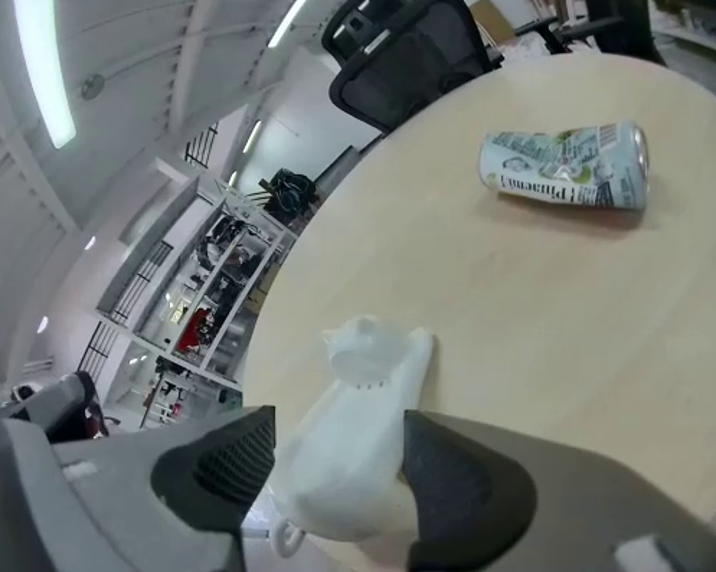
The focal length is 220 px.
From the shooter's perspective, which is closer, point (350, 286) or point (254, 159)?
point (350, 286)

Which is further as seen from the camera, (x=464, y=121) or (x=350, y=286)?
(x=464, y=121)

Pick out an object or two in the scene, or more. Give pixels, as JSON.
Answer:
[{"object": "packet", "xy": [566, 167]}, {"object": "soap dish", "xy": [360, 417]}]

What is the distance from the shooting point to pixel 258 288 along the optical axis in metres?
2.312

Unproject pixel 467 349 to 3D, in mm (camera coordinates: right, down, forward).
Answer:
(70, 39, 128)

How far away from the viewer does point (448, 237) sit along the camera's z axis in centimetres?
20.3

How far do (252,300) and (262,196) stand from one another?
4058 millimetres

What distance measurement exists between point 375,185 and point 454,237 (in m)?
0.332

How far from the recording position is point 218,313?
2108 millimetres

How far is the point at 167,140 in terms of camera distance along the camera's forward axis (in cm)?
206.5

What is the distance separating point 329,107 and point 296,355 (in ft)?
18.298

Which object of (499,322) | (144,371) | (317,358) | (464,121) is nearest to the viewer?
(499,322)

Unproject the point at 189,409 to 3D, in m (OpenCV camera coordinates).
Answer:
(-3.788, 2.760, 3.610)

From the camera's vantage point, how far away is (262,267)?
7.968ft

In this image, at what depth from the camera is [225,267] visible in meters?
2.265

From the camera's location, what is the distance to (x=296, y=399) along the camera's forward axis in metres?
0.225

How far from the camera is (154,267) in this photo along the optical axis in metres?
5.176

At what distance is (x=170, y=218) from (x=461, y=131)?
2.885 metres
